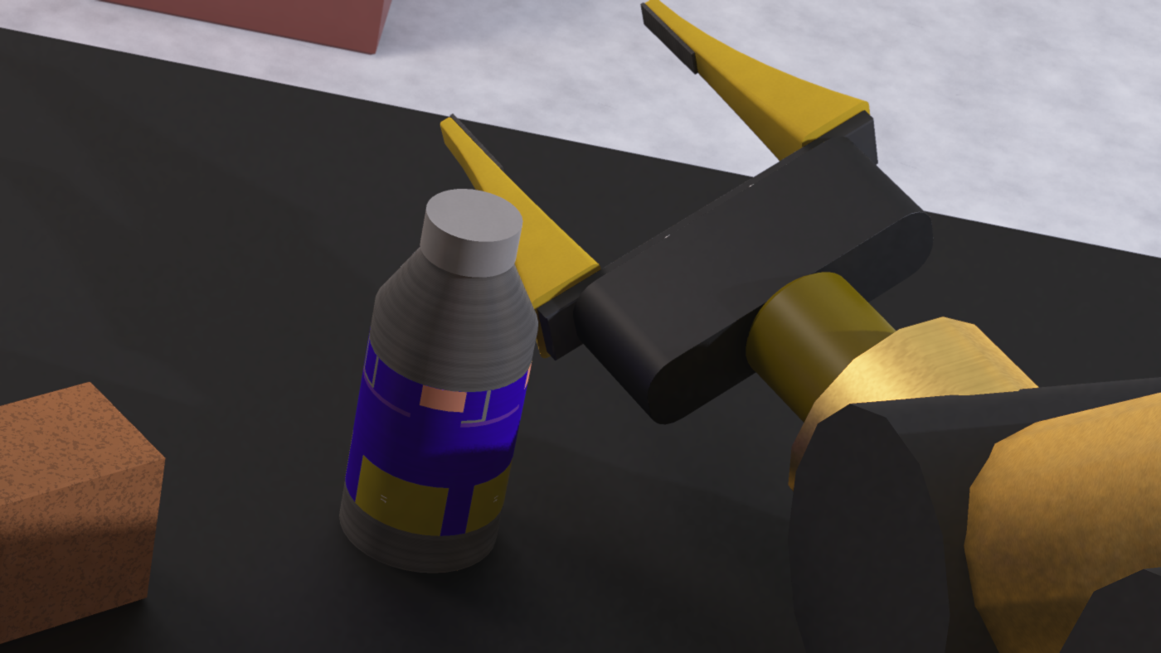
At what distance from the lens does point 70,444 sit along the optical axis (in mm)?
1069

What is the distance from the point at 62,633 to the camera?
3.549 feet

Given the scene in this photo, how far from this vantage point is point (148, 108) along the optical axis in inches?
53.07

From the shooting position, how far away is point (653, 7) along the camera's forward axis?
1247mm

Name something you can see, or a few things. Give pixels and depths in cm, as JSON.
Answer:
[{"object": "bottle", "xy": [442, 392], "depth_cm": 109.9}]

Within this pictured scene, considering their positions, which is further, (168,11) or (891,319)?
(168,11)

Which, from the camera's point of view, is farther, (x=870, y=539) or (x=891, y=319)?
(x=891, y=319)

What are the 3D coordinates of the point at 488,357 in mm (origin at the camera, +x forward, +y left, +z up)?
(1095, 28, -10)

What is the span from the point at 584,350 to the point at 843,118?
5.31 inches

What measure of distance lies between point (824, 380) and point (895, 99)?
1.738 meters

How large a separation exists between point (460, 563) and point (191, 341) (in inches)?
5.69

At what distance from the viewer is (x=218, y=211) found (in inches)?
51.02

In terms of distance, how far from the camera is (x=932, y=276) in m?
1.344

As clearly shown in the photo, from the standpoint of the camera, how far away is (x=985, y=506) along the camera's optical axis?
1.013 metres

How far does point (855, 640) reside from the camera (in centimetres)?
107.6

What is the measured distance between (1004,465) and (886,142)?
1.777 meters

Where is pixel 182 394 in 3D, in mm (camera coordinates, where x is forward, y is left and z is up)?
(1197, 134, -23)
